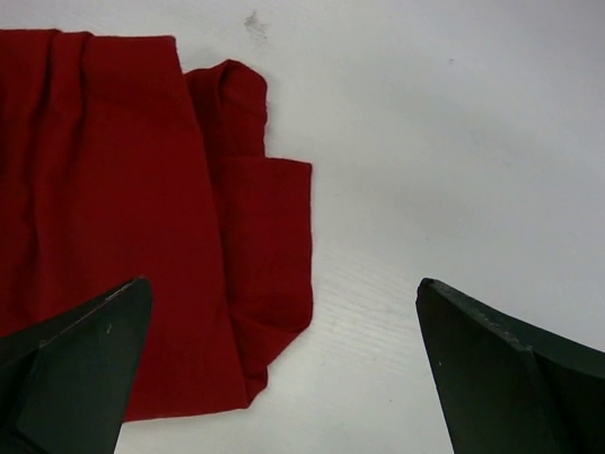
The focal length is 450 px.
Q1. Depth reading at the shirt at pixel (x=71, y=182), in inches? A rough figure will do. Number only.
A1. 9

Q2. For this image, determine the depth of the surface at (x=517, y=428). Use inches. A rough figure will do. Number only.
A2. 3

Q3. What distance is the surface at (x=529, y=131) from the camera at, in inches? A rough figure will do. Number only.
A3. 13

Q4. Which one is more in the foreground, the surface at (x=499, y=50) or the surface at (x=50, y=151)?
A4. surface at (x=50, y=151)

